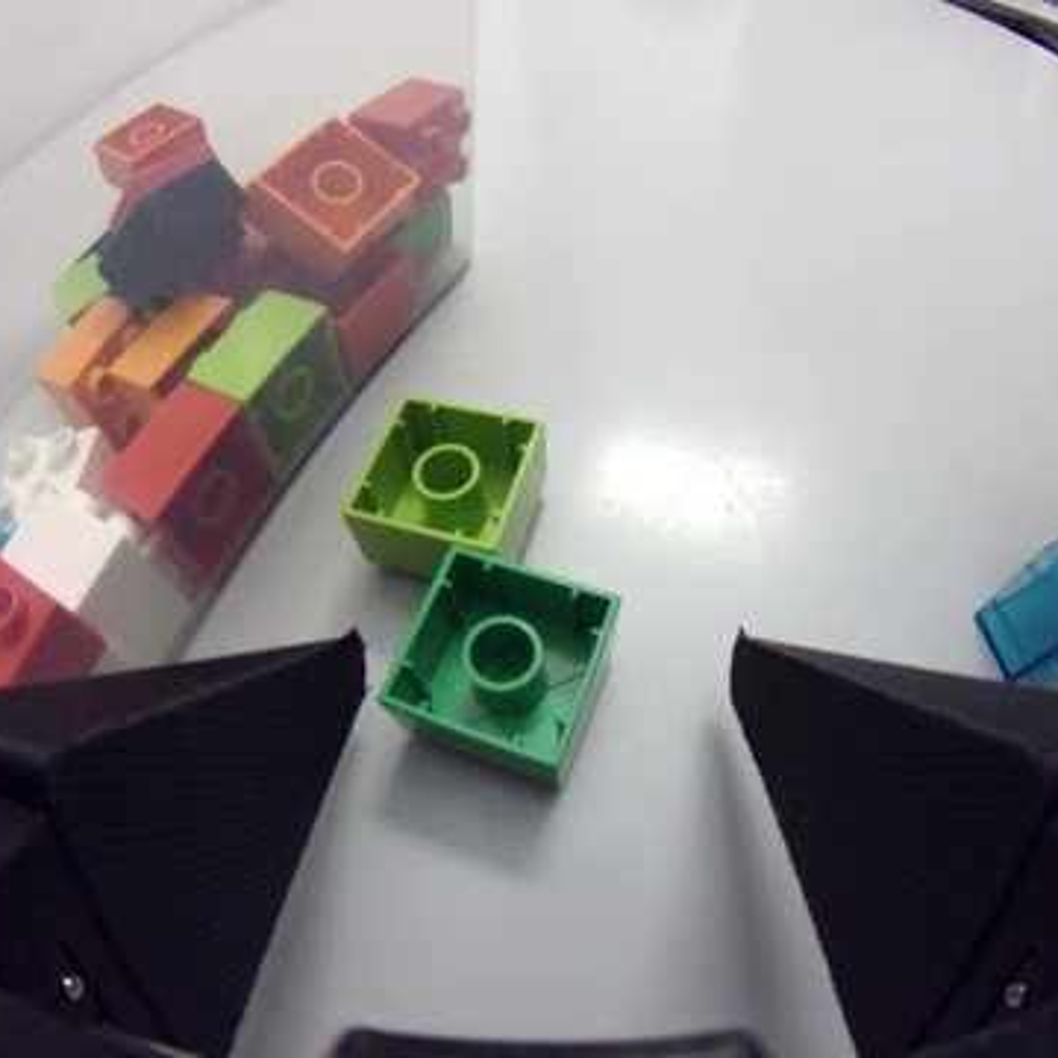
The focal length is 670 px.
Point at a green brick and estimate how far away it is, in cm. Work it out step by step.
Pixel: (445, 495)
Endpoints: (427, 574), (463, 407)
Size in pixels = √((463 - 427)² + (574 - 407)²) = 171 px
True size ≈ 3.5 cm
Distance from the camera = focal length × true size / size in pixels = 670 × 3.5 / 171 = 13.7 cm
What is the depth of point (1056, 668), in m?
0.107
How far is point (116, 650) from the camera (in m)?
0.108
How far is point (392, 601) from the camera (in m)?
0.137
